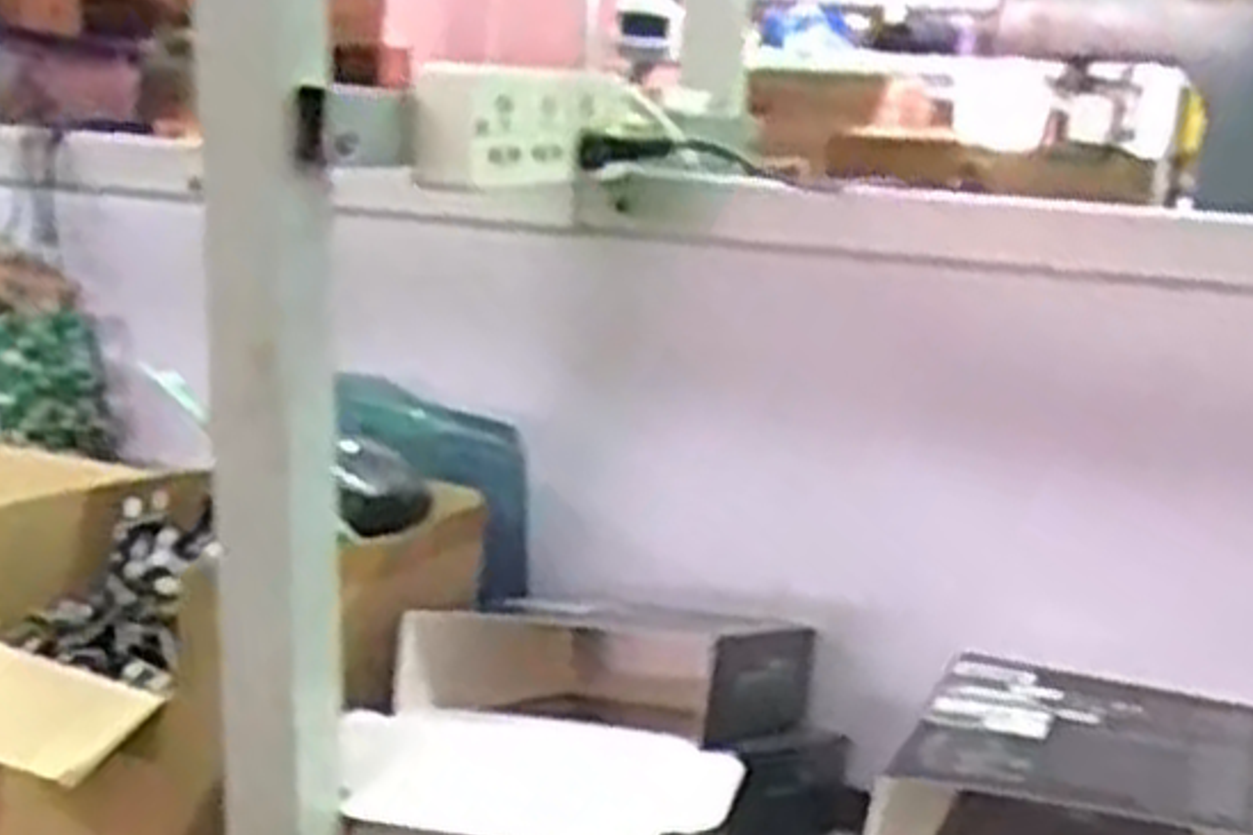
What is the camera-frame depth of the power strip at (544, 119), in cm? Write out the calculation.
Edge pixels: (413, 122), (648, 122)
Actual size parallel to the image plane ≈ 11.2 cm
Size in the image = 648 - 413 = 235 px
Focal length ≈ 1690 px
Depth = focal length × actual size / size in the image = 1690 × 11.2 / 235 = 80.5 cm
